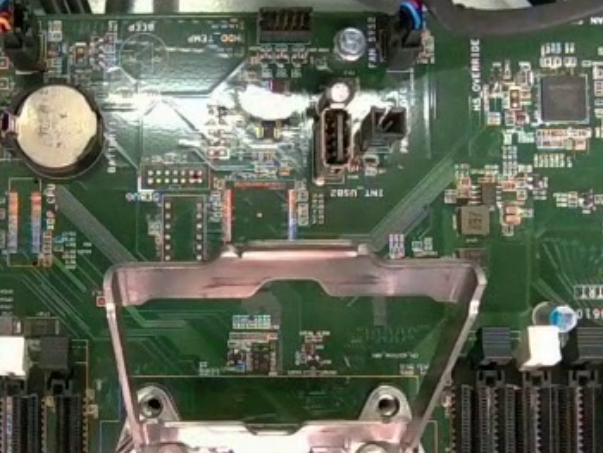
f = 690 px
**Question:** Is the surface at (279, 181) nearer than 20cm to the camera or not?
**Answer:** yes

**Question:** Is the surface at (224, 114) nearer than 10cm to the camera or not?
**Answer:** no

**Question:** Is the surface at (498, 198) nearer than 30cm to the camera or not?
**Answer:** yes

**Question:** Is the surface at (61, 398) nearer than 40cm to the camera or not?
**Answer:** yes

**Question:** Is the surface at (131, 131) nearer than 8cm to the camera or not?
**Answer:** no

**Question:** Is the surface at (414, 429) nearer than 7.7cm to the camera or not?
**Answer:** no

